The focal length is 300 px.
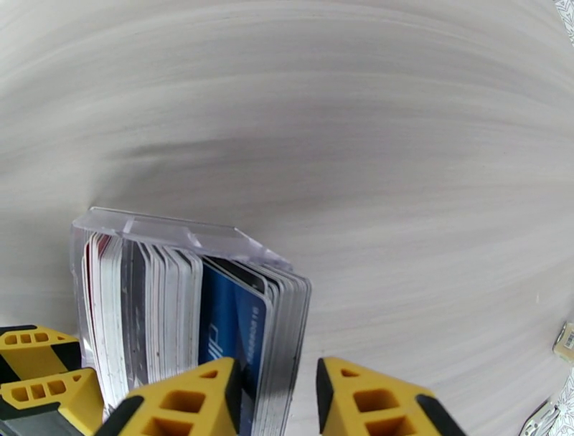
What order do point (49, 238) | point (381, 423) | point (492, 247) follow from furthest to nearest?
1. point (492, 247)
2. point (49, 238)
3. point (381, 423)

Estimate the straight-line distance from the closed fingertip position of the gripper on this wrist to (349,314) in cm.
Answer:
9.1

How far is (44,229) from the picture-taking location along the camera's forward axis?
149 mm

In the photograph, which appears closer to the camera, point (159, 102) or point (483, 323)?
point (159, 102)

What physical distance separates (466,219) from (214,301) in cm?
16.9

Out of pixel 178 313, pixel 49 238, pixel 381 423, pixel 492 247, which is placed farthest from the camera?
pixel 492 247

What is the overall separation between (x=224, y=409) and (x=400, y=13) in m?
0.235

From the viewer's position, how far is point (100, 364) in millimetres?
100

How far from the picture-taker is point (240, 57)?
15.3cm

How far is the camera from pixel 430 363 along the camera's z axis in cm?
18.4

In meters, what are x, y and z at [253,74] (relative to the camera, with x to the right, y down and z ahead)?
(-0.018, -0.083, 0.155)

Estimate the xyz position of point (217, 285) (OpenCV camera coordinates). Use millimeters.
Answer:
(-21, 20, 93)

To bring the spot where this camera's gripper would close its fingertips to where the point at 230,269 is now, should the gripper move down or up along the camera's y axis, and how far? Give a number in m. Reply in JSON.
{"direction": "up", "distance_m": 0.034}

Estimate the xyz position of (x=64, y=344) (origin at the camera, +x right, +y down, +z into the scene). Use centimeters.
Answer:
(-12.7, 7.1, 12.5)

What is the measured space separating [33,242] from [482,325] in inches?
13.29

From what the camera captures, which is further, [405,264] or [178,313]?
[405,264]

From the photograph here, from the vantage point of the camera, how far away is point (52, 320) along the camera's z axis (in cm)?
15.5

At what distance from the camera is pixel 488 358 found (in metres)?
0.192

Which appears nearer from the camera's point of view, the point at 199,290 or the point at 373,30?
the point at 199,290

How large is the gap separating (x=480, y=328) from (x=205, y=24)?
290 mm

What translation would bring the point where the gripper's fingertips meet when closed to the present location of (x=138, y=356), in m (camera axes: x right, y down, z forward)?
(-0.058, 0.002, 0.006)

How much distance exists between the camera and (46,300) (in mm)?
153

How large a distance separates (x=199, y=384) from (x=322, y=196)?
119mm

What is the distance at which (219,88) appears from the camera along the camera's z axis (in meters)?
0.154

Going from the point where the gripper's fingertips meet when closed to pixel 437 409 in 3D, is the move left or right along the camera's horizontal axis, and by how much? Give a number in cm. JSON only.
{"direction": "right", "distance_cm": 3.4}

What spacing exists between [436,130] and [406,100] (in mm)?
28

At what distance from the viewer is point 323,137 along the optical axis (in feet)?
0.531
